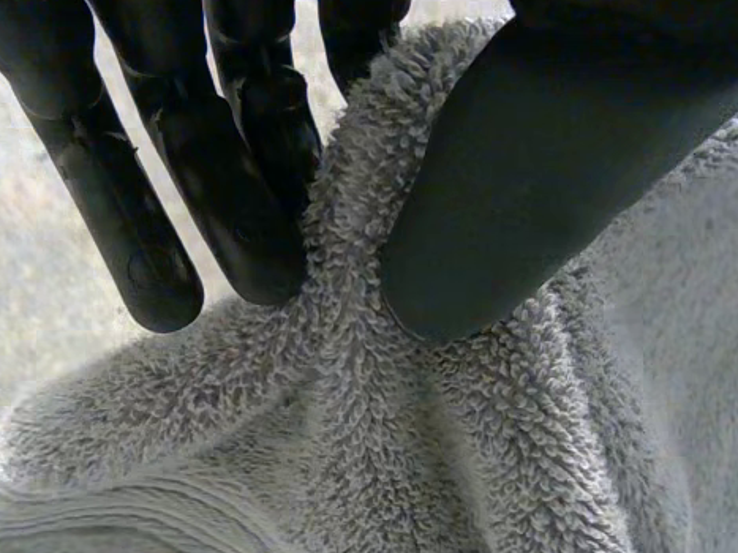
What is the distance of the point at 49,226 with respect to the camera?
0.602 metres

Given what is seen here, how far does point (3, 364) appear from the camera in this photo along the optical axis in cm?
58.7

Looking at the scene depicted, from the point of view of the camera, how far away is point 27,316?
59.6 centimetres

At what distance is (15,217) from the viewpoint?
1.925 feet
